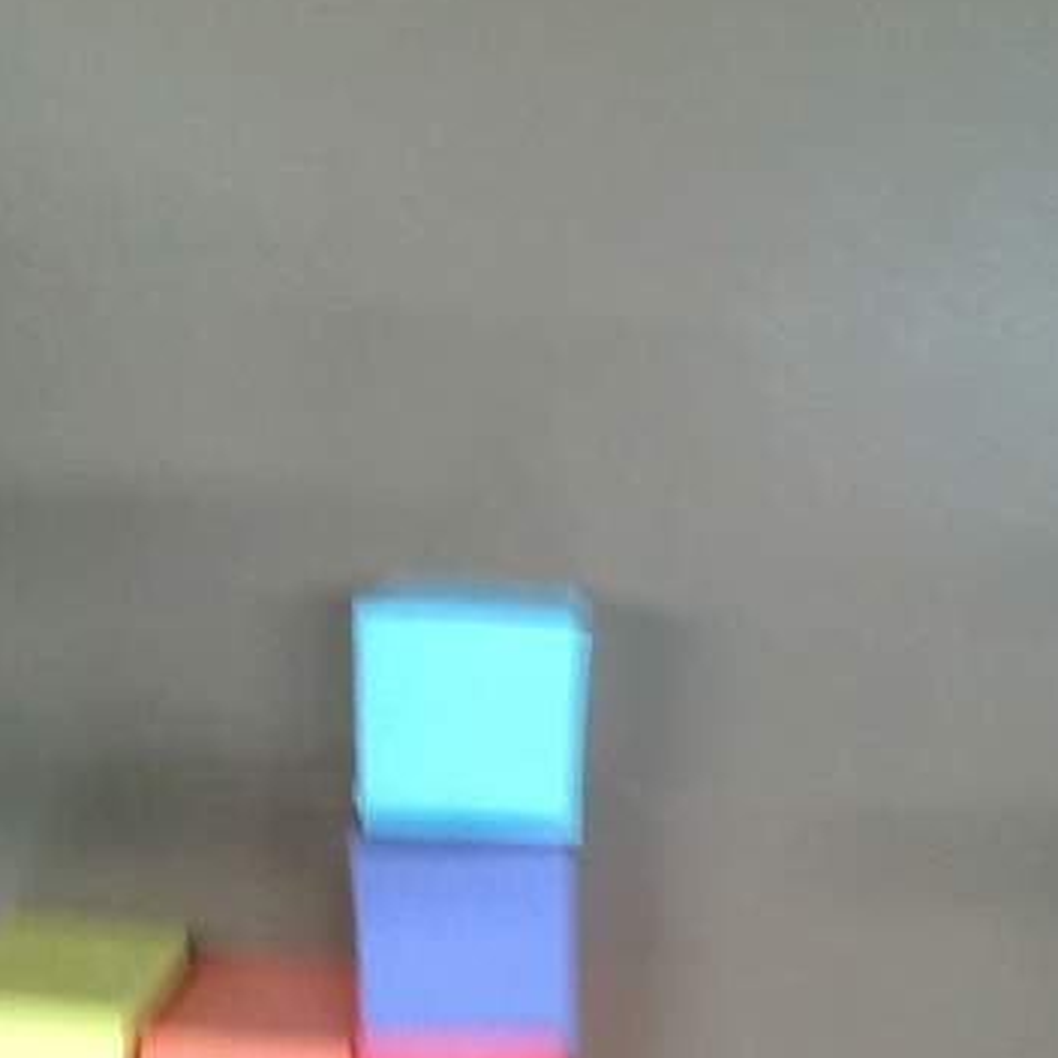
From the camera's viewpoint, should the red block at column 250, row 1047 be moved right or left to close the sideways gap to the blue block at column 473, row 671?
right
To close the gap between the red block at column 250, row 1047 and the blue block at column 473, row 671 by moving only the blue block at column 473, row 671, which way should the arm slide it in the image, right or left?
left
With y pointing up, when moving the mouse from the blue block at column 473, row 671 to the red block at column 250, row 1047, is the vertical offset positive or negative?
negative
